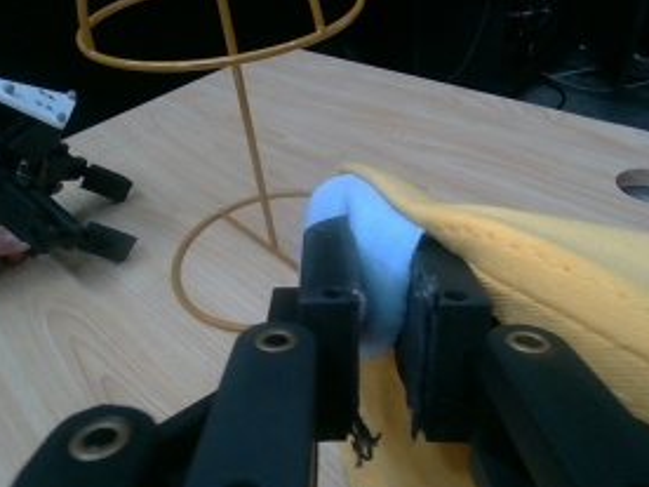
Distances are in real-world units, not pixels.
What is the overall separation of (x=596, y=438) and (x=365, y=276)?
49 millimetres

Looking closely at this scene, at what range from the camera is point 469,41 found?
4.984 feet

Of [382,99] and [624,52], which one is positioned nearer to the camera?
[382,99]

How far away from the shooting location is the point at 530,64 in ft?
6.095

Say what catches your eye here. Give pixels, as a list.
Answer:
- cage [217, 12]

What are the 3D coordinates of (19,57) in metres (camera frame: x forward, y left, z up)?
(1.309, 0.791, 0.483)

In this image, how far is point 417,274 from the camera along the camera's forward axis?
88mm

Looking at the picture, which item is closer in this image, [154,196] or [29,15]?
[154,196]

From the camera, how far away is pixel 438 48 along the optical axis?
160.8 cm

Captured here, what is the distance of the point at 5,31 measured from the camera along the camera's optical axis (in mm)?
1264

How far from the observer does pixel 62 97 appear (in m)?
0.368

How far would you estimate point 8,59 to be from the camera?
1296mm

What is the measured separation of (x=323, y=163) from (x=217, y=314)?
0.659 ft

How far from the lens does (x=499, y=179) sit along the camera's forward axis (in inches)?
17.28

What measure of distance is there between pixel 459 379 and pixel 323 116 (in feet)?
1.698

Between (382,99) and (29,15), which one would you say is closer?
(382,99)

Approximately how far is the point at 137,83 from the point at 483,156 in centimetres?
134.2

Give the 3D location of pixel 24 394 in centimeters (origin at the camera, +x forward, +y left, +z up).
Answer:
(31.9, 18.9, -9.5)
